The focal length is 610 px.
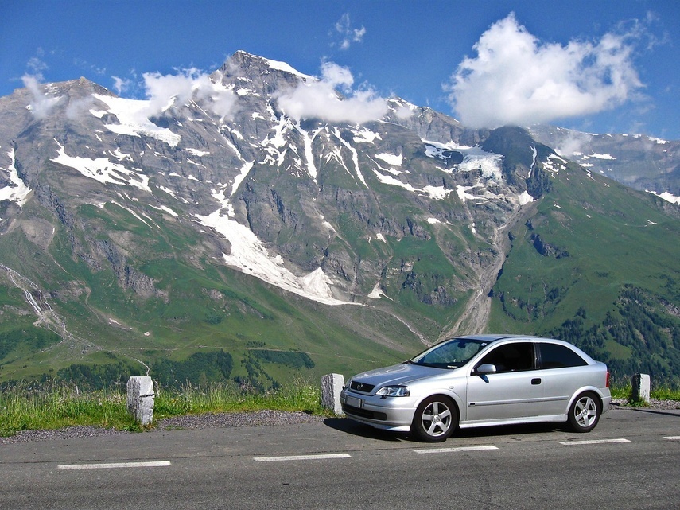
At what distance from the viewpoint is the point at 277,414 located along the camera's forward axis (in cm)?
1598

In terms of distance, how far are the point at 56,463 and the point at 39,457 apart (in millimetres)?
656

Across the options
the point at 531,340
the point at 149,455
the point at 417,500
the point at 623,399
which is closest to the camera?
the point at 417,500

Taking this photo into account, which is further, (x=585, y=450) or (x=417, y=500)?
(x=585, y=450)

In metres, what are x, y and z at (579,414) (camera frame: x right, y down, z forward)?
(5.54, 3.70, 14.07)

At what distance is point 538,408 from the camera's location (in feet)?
44.6

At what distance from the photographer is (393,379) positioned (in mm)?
13023

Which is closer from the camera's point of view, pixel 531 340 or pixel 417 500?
pixel 417 500

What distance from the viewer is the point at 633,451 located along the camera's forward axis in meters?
12.1

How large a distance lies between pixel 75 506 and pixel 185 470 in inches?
84.4

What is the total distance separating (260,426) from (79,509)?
6547 millimetres

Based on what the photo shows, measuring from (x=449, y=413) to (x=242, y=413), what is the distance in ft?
19.6

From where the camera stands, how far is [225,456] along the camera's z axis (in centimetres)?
1133

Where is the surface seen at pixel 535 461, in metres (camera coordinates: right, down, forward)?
(3.61, 3.81, 11.23)

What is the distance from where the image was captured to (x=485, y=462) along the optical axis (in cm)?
1105

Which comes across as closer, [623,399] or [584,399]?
[584,399]

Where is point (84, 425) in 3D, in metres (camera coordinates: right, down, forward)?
(-6.01, 4.00, 14.30)

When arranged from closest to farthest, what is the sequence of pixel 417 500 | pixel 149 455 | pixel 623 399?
pixel 417 500 < pixel 149 455 < pixel 623 399

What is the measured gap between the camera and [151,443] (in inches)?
488

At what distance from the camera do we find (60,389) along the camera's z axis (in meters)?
16.2

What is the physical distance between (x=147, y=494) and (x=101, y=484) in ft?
3.22

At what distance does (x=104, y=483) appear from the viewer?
945cm

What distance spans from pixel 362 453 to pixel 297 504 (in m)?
3.28
